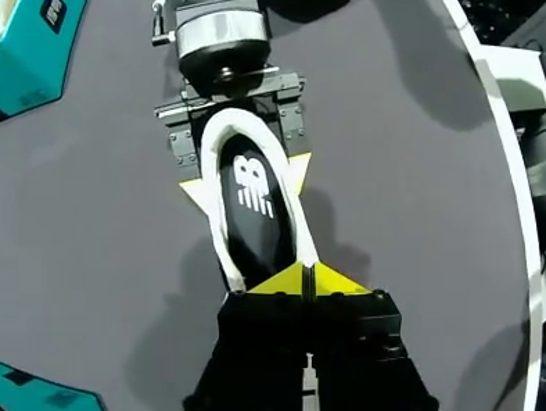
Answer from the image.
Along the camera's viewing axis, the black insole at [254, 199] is 26 cm out.
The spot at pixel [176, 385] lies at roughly 29 cm from the camera.
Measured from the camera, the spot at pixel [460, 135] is 32 cm away.
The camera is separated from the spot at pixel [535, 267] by 31 cm.
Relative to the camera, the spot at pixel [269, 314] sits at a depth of 8 cm.
